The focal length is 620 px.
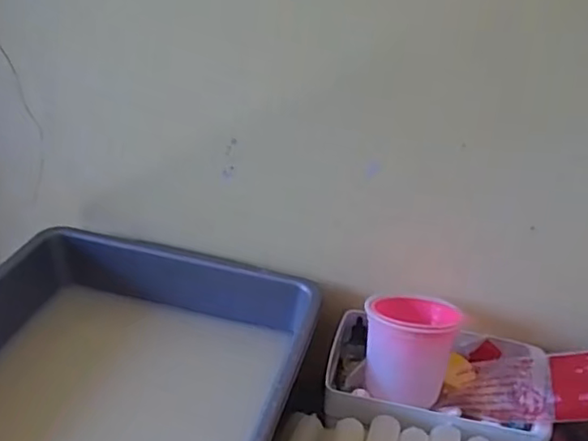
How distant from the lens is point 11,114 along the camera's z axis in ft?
2.037

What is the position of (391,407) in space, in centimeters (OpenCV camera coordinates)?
(8.4, 16.1, 51.4)

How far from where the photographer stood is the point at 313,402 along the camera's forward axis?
1.890ft

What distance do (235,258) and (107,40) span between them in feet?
0.739

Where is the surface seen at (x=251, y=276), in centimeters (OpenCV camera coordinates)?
(-4.1, 5.7, 60.0)

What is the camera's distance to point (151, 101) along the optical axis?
1.916 ft

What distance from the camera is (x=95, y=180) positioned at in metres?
0.639

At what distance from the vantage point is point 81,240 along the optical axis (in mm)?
628

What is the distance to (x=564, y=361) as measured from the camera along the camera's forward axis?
52.0 centimetres

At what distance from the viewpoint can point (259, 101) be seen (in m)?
0.555

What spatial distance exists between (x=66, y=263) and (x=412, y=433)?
380 mm

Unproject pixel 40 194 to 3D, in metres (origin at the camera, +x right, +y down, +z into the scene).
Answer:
(-0.263, -0.023, 0.659)

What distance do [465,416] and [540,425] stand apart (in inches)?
2.41

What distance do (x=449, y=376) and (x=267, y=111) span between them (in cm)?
29.1

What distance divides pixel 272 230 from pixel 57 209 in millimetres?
235

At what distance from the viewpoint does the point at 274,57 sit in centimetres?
53.8

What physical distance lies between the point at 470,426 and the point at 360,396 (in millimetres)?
96

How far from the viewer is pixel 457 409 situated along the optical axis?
1.717ft
